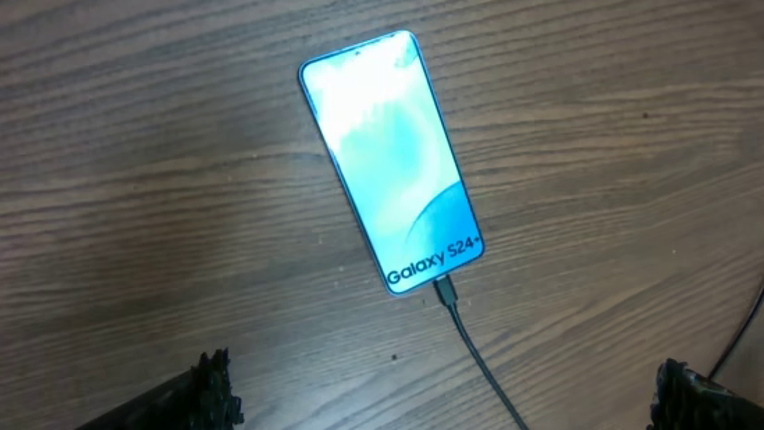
Needed: the hand-frame displacement taking the fingertips to the phone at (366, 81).
5 cm to the left / 3 cm up / 22 cm forward
